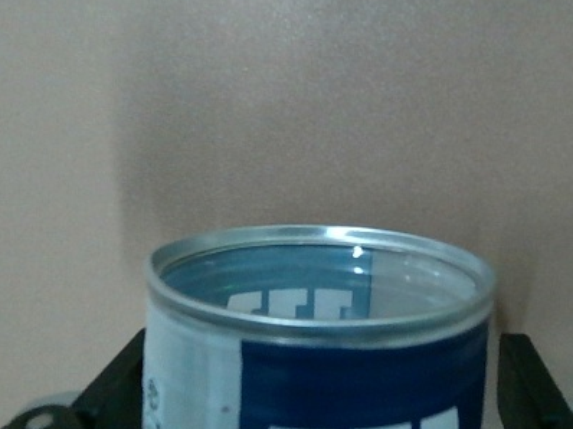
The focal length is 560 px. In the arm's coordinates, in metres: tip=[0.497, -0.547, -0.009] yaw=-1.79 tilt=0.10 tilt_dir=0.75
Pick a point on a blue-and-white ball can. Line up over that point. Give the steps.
Blue-and-white ball can: pixel (321, 377)
Spot straight below the gripper: (335, 365)
Offset right in the image: about 0.010 m (measured parallel to the ground, though from here the point appears left of the landing spot)
Offset up in the image: about 0.030 m (measured parallel to the ground, though from here the point appears below the landing spot)
Image right, in the arm's axes = (cos(yaw), sin(yaw)) = (cos(-1.79), sin(-1.79)) = (-0.217, -0.976)
Image up, in the arm's axes = (-sin(yaw), cos(yaw)) = (0.976, -0.217)
Move = offset right * image right + offset up * image up = 0.010 * (-0.217, -0.976) + 0.030 * (0.976, -0.217) = (0.027, -0.016) m
Target = tip + move = (0.497, -0.547) + (0.027, -0.016) = (0.524, -0.563) m
Distance to move = sqrt(0.027^2 + (-0.016)^2) = 0.031 m
Lined up already (within 0.02 m)? 0.031 >= 0.02, so no
